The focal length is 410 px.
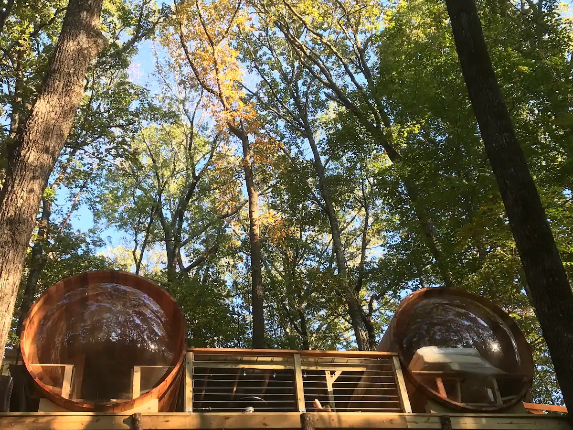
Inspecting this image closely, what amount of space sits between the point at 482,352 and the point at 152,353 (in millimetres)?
4657

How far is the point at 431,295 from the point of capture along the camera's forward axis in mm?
6414

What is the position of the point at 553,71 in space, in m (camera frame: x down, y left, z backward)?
(-2.95, -5.51, -8.42)

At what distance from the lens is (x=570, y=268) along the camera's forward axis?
305 inches

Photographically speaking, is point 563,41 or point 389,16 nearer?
point 563,41

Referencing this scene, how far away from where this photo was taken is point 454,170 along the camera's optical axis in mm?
10164

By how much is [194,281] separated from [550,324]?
37.6 feet

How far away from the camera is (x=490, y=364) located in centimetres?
578

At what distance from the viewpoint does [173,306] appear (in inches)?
219

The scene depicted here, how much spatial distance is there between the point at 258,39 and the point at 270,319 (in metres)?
12.2

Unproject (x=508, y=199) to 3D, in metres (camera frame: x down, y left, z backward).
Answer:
(-0.18, -2.59, -4.76)

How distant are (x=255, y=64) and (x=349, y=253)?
936 cm

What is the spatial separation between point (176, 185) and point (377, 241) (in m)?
9.80

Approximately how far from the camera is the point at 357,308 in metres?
11.0

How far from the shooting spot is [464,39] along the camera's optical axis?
5625 millimetres

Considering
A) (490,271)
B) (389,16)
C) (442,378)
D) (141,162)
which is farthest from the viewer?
(141,162)

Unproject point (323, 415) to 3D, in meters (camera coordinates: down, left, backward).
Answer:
(2.31, -0.42, -4.70)

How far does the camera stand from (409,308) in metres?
6.25

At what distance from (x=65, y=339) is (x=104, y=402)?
114cm

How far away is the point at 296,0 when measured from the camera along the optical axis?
13.9 metres

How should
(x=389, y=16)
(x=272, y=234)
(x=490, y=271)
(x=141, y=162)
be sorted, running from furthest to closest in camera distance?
(x=141, y=162) → (x=389, y=16) → (x=272, y=234) → (x=490, y=271)

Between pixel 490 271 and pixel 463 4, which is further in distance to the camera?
pixel 490 271

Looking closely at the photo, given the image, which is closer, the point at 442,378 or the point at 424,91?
the point at 442,378
